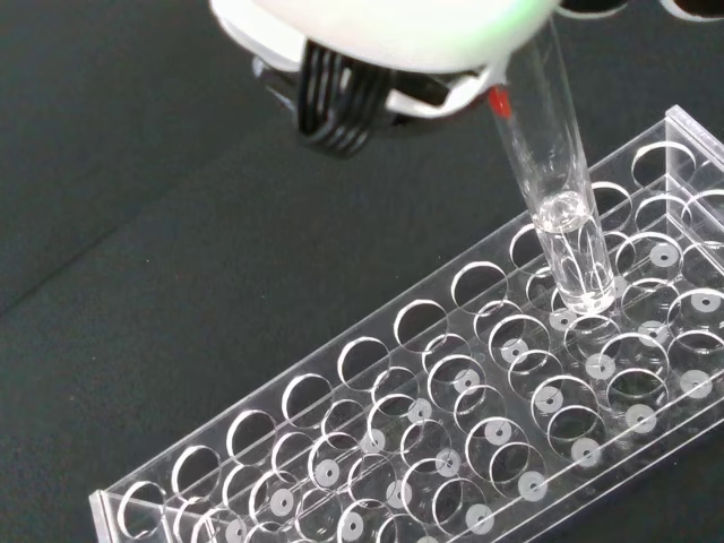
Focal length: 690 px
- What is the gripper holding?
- A clear test tube with liquid
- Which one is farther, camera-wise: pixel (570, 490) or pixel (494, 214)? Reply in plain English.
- Pixel (494, 214) is more distant.
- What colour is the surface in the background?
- Black or dark grey
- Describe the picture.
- A white gripper holds a clear tube partly filled with clear liquid over a transparent rack with rows of round holes, on a dark surface.
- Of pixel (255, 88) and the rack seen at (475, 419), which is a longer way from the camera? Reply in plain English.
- Pixel (255, 88) is deeper.
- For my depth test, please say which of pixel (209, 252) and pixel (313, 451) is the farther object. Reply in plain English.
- Pixel (209, 252), I'd say.
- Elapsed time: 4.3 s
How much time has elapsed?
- 4.3 seconds have elapsed.
